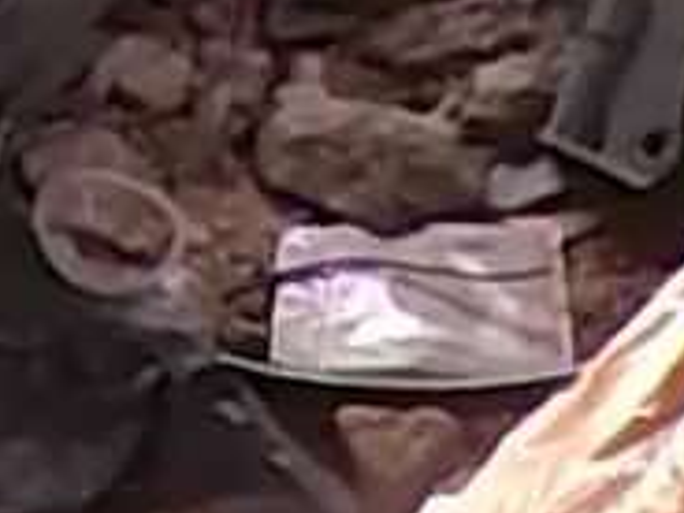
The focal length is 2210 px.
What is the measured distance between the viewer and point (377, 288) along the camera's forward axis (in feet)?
3.13

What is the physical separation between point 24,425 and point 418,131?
245 mm

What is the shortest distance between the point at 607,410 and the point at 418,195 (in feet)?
1.67

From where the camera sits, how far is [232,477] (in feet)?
2.96

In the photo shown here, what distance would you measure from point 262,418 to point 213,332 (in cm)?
5.2

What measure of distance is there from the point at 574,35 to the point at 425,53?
3.81 inches

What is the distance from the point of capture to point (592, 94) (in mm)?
991

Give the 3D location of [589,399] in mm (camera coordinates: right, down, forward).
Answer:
(59, 34, 531)

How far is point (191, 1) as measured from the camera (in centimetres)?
112.5

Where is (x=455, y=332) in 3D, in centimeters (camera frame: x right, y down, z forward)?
(5.1, 3.4, 98.9)

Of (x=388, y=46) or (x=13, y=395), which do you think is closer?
(x=13, y=395)

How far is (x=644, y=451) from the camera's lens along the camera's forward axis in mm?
499

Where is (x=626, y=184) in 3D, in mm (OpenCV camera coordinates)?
(129, -33, 1003)

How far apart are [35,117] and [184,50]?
0.269 feet

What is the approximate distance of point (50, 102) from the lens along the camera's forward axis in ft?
3.52

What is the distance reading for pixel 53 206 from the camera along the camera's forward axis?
3.183ft

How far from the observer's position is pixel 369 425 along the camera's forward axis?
912 mm

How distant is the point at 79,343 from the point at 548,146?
23.4 centimetres

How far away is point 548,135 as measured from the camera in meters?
1.01
